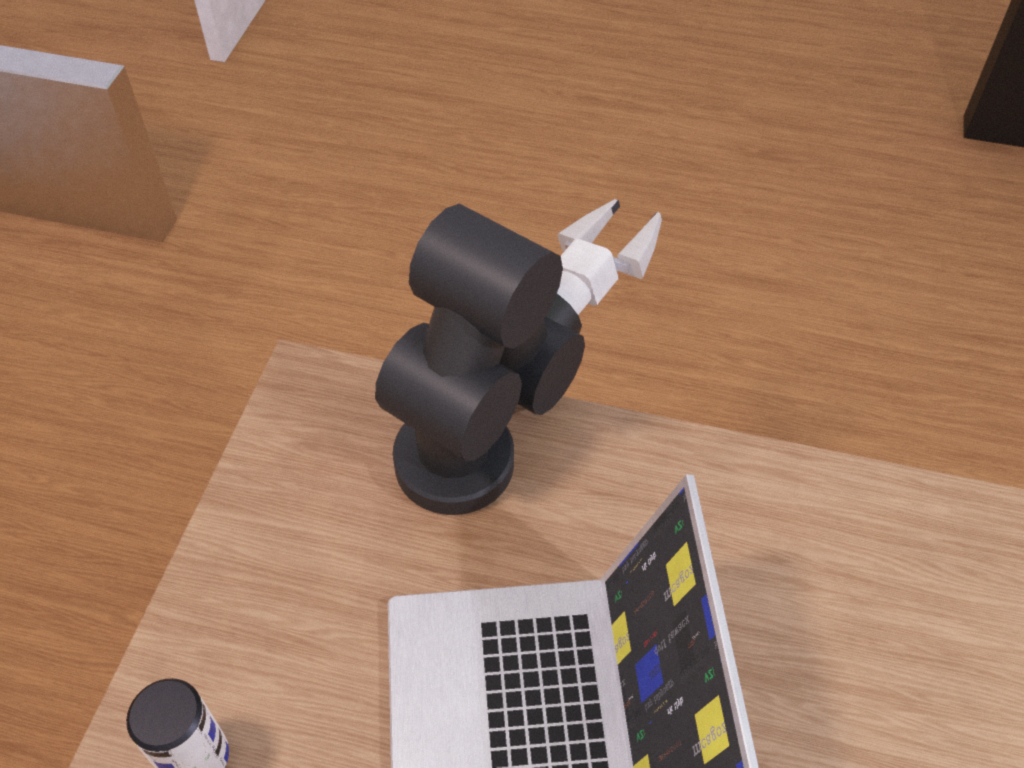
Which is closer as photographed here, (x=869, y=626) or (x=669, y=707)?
(x=669, y=707)

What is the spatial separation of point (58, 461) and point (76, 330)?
12.33 inches

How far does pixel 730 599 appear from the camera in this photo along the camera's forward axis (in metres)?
1.16

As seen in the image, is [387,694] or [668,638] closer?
[668,638]

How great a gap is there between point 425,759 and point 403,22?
217.5 centimetres

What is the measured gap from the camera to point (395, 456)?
1.23 meters

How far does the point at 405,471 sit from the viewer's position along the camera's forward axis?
1.21 metres

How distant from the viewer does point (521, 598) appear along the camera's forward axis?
1.14m

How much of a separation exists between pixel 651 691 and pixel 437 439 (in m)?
0.33

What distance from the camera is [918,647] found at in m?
1.12

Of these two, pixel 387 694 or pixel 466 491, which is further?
pixel 466 491

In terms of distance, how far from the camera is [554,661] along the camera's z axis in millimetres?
1101

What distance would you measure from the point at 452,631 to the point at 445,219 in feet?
1.38

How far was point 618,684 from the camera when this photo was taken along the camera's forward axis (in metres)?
1.08

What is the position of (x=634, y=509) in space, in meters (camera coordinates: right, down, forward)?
(0.137, 0.141, 1.222)

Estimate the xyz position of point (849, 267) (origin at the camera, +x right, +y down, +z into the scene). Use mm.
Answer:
(704, -243, 2272)

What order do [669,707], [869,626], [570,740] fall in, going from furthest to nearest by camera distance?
[869,626] > [570,740] > [669,707]

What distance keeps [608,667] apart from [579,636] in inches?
1.70

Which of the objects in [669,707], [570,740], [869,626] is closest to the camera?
[669,707]

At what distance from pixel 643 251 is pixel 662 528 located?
38.9 centimetres

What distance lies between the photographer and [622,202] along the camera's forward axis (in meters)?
2.39

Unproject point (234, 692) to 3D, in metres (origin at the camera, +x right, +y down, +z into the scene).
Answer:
(-0.279, 0.310, 1.096)

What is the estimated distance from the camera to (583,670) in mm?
1095
